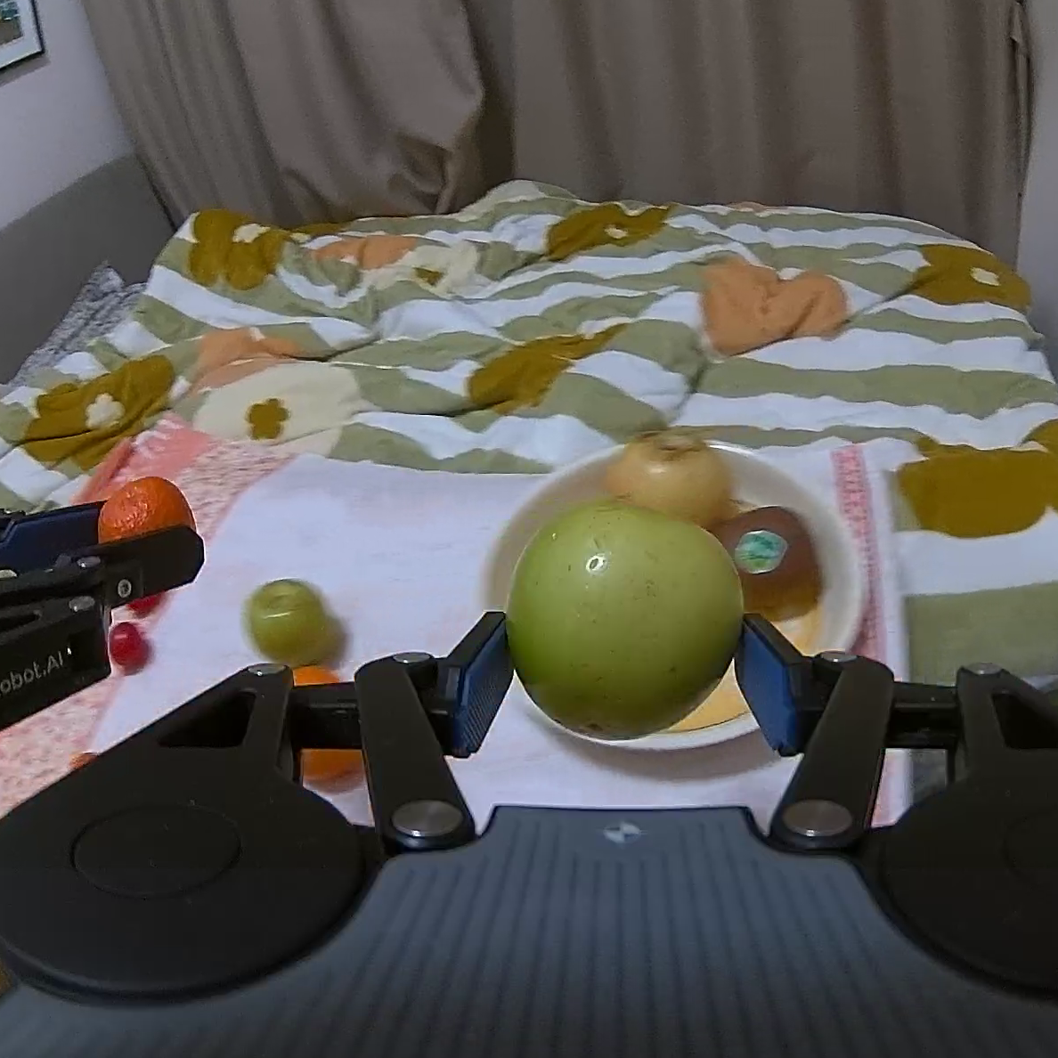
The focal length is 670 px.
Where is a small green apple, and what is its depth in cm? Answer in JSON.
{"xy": [286, 621], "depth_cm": 32.0}
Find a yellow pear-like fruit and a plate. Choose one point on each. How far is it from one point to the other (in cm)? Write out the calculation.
Yellow pear-like fruit: pixel (671, 478), depth ≈ 34.1 cm
Plate: pixel (842, 545), depth ≈ 32.9 cm
Gap across the image ≈ 9.5 cm
Depth gap = 34.1 − 32.9 = 1.2 cm
Distance = √(gap across the image² + depth gap²) = √(9.5² + 1.2²) = 9.6 cm
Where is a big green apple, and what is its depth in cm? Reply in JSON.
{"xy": [624, 616], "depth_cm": 12.0}
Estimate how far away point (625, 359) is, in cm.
78.8
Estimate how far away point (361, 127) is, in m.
1.24
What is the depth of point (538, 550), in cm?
13.4
